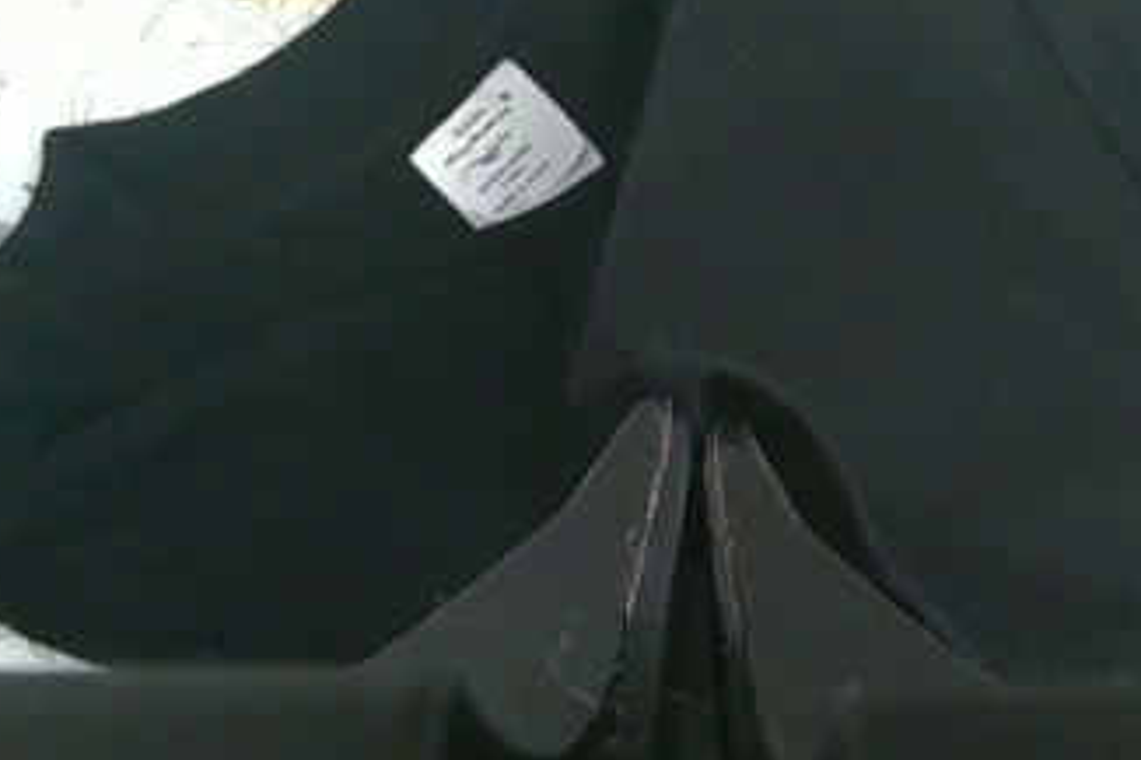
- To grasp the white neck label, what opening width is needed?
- 3 centimeters
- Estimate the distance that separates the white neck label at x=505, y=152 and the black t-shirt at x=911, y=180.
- 9 centimeters
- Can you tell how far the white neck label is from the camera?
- 29 centimeters
